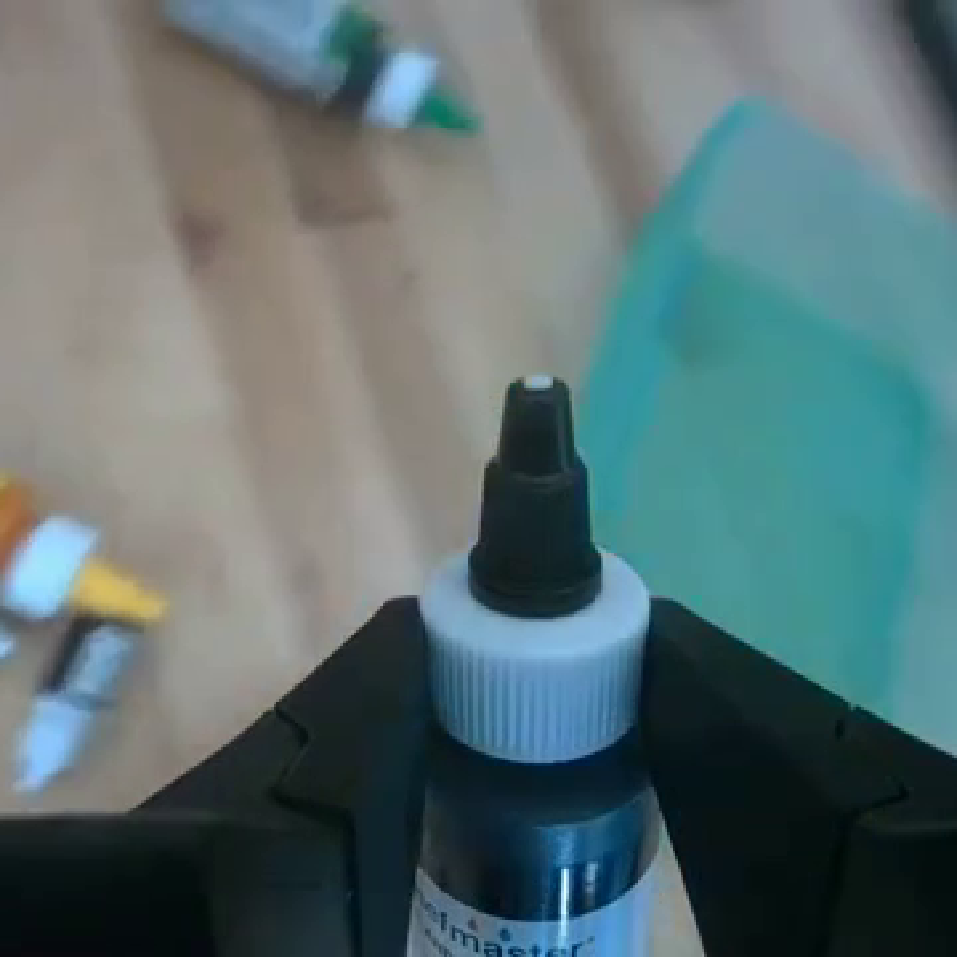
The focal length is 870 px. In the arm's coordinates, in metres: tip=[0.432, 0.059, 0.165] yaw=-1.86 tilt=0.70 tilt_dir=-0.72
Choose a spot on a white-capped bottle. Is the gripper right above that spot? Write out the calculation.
White-capped bottle: at (532, 697)
Going straight down, the gripper lands at: (532, 631)
Error right in the image ≈ -0.007 m
Error up in the image ≈ -0.008 m
Image right, in the arm's axes = (cos(yaw), sin(yaw)) = (cos(-1.86), sin(-1.86)) = (-0.285, -0.958)
Image up, in the arm's axes = (-sin(yaw), cos(yaw)) = (0.958, -0.285)
Move = error right * image right + error up * image up = -0.007 * (-0.285, -0.958) + (-0.008) * (0.958, -0.285) = (-0.006, 0.009) m
New position = tip + move = (0.432, 0.059) + (-0.006, 0.009) = (0.426, 0.068) m
Distance to move = sqrt((-0.006)^2 + 0.009^2) = 0.011 m
Lined up (within 0.02 m)? 0.011 < 0.02, so yes
